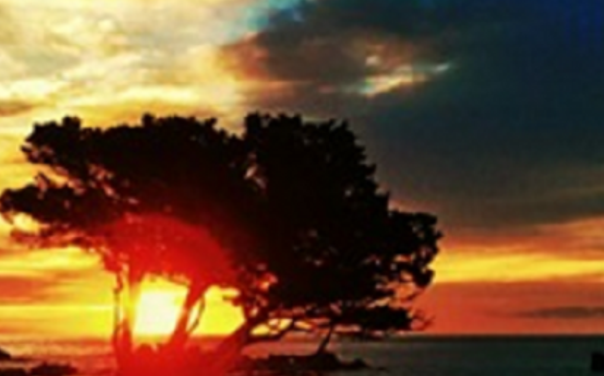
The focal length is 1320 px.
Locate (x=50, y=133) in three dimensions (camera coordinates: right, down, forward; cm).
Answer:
(-887, -191, 4611)

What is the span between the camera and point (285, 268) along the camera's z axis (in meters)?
45.2

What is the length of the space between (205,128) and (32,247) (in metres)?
7.93

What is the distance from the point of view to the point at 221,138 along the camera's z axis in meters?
45.2

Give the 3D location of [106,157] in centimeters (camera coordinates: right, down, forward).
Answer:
(-672, -106, 4496)

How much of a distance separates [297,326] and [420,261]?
495cm

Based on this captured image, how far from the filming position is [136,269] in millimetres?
46021

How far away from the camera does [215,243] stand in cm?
4527

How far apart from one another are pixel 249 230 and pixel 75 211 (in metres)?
6.15

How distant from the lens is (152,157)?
44.4m

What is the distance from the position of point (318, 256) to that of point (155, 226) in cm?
570

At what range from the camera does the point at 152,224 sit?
45.2m

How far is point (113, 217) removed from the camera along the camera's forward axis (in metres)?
45.1

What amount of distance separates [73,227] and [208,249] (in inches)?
189

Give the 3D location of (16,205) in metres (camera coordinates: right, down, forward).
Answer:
(-10.10, 0.62, 46.23)

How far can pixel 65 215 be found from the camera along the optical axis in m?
45.4

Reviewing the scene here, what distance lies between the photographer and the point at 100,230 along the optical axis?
45400 mm

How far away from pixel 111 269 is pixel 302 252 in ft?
23.2
